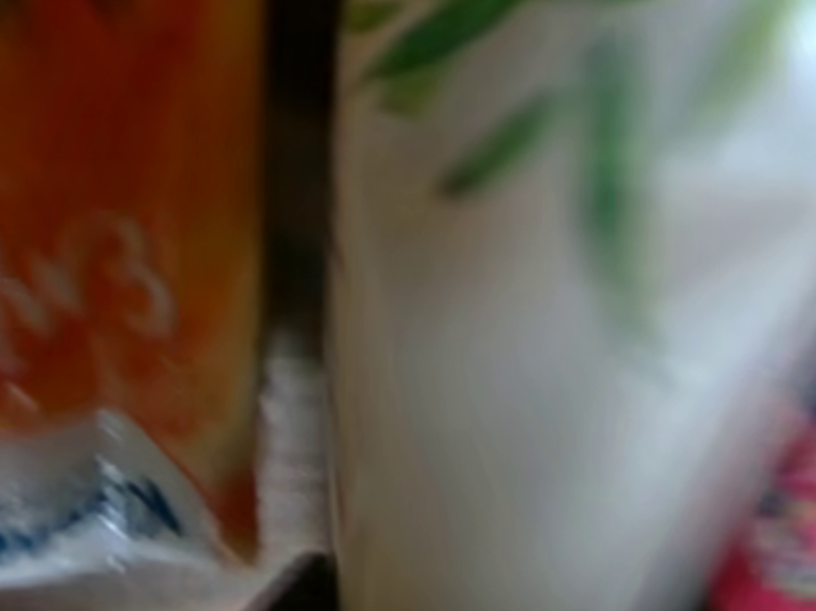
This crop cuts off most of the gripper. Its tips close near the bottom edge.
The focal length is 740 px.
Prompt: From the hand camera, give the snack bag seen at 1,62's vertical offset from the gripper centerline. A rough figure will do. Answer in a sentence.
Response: In the wrist camera image, the vertical offset of the snack bag seen at 1,62 from the gripper's pointing line is 7cm up.

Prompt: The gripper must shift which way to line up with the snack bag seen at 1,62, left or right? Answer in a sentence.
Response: The lateral correction needed for the snack bag seen at 1,62 is to the left.

